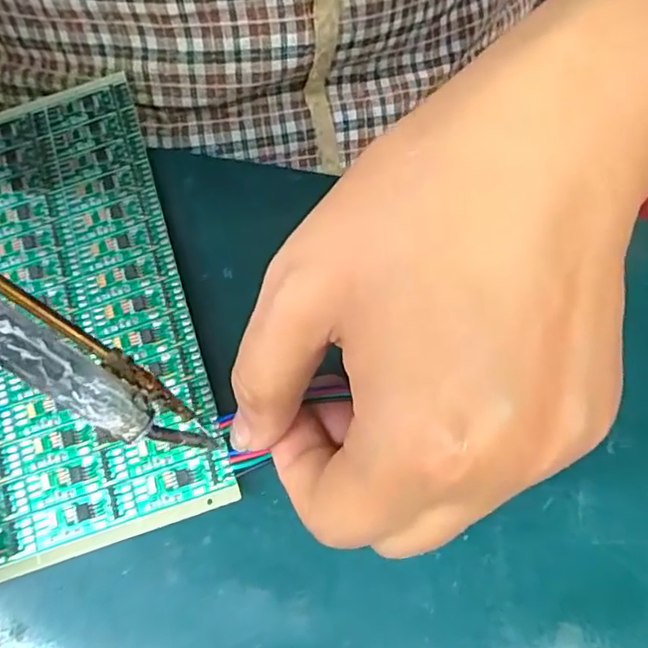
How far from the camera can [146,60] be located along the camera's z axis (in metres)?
0.230

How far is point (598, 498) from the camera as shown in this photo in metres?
0.183

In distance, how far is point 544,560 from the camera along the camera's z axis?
0.176m

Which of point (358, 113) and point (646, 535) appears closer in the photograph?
point (646, 535)

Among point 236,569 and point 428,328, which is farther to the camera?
point 236,569

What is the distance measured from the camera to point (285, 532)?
0.598 feet

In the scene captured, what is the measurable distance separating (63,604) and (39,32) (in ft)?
0.680

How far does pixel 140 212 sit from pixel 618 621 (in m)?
0.202

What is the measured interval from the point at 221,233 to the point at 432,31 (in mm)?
134

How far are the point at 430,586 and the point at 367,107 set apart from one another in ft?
0.640

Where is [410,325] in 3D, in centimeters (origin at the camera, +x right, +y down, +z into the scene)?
(1.8, 0.0, 12.0)

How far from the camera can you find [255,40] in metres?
0.227

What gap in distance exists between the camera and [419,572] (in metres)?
0.178

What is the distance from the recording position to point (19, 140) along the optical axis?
22.5 centimetres

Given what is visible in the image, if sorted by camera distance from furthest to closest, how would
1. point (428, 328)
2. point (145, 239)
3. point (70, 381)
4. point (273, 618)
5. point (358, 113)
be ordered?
point (358, 113), point (145, 239), point (273, 618), point (70, 381), point (428, 328)

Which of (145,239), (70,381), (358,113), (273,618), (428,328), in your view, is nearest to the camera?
(428,328)

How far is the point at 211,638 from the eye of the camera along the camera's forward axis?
0.570ft

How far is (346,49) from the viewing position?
240mm

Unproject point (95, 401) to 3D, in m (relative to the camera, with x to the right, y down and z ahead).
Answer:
(-0.057, 0.020, 0.149)

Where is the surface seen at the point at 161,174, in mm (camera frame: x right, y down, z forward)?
(-59, -55, 219)

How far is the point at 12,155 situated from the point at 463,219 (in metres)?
0.180

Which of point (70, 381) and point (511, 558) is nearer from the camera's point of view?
point (70, 381)

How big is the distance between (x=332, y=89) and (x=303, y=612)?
0.207 metres
